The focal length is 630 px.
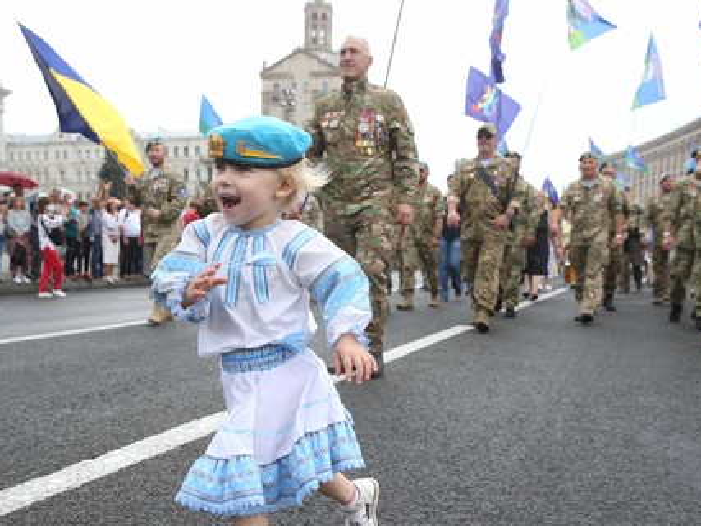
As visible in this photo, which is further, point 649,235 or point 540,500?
point 649,235

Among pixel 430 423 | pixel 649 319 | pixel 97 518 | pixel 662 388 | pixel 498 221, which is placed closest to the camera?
pixel 97 518

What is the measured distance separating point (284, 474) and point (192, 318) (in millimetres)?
559

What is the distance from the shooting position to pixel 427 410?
11.8 feet

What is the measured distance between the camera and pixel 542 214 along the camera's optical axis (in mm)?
11838

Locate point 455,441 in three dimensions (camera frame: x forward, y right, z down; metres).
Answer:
(3.09, 0.52, 0.88)

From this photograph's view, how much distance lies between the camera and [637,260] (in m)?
13.4

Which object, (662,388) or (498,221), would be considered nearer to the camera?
(662,388)

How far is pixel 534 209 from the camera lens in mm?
9045

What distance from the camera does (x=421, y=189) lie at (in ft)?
35.4

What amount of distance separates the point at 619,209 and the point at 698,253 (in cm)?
118

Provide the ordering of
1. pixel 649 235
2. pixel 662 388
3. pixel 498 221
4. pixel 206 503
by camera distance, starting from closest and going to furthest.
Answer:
pixel 206 503, pixel 662 388, pixel 498 221, pixel 649 235

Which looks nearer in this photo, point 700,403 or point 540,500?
point 540,500

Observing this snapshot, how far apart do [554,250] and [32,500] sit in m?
15.7

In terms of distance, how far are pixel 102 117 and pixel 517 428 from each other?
8225 millimetres

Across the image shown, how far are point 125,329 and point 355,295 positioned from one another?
5498mm

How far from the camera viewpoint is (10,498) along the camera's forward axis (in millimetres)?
2376

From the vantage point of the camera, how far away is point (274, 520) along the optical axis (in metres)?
2.28

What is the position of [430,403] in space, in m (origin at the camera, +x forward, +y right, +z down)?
(3.75, 0.48, 0.84)

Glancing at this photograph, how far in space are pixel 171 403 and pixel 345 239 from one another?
68.2 inches

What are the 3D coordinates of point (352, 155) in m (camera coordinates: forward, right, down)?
(4.75, 0.01, -0.81)

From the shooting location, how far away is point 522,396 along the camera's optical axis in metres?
3.95

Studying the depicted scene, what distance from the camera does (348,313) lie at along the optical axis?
74.0 inches
